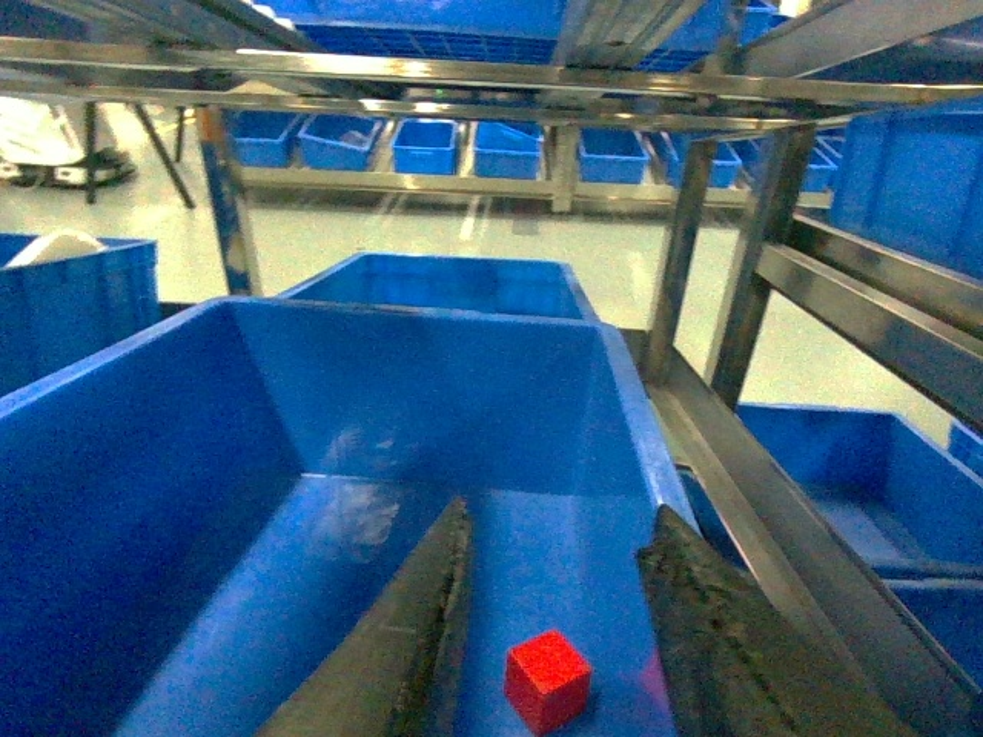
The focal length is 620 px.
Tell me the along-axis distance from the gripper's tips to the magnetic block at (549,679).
Roughly 13.7 centimeters
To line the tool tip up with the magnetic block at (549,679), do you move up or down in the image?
Down
